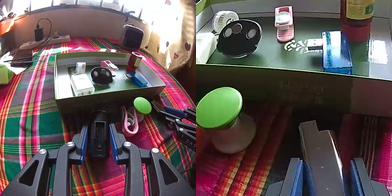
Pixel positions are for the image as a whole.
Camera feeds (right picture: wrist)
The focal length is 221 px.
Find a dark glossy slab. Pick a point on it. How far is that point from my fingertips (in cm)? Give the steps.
Where the fingertips would meet: pixel (325, 170), depth ≈ 12.9 cm
Dark glossy slab: pixel (327, 185), depth ≈ 11.0 cm
Ahead = object depth − fingertip depth = 11.0 − 12.9 = -1.9 cm
Right of the fingertips ≈ 0.1 cm
Down from the fingertips ≈ 0.3 cm
Distance = √(ahead² + right² + down²) = √((-1.9)² + 0.1² + 0.3²) = 1.9 cm
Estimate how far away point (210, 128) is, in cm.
11.4
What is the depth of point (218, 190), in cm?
12.1
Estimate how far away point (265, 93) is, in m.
0.152
